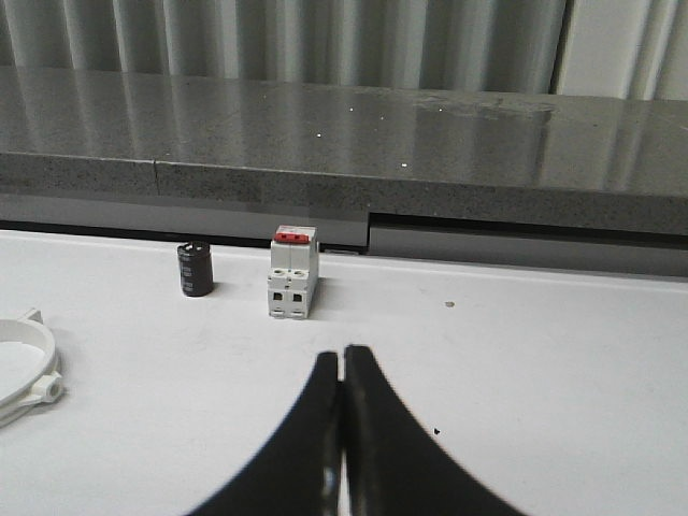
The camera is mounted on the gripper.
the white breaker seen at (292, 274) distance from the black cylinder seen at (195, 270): 96mm
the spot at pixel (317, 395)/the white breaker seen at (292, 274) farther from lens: The white breaker seen at (292, 274)
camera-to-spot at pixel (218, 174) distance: 560mm
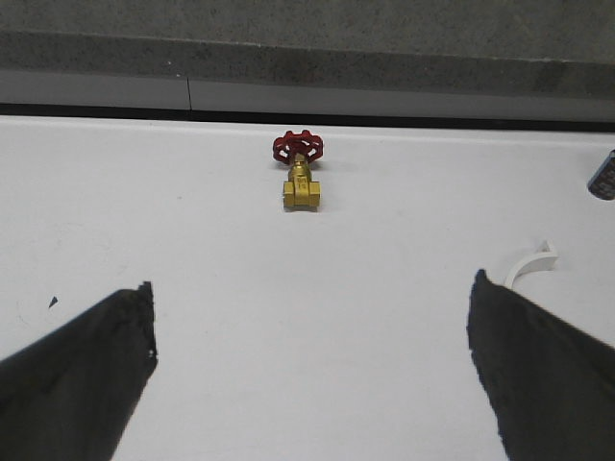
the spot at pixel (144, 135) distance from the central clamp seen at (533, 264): 401mm
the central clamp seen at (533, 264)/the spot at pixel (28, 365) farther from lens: The central clamp seen at (533, 264)
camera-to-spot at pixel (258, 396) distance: 327mm
